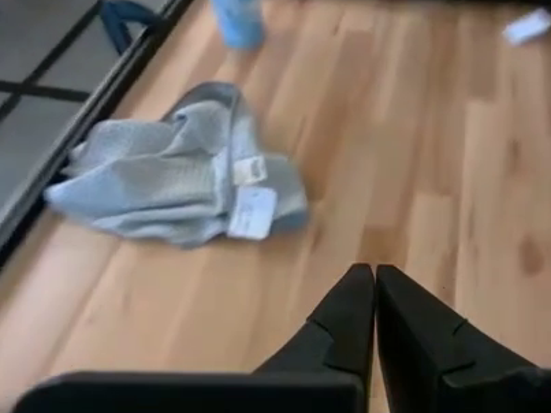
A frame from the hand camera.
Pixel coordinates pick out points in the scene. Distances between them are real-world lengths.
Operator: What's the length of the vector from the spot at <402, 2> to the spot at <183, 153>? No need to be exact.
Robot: 0.39 m or so.
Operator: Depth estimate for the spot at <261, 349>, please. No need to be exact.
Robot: 0.36 m or so.
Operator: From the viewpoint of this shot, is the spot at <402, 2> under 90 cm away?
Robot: yes
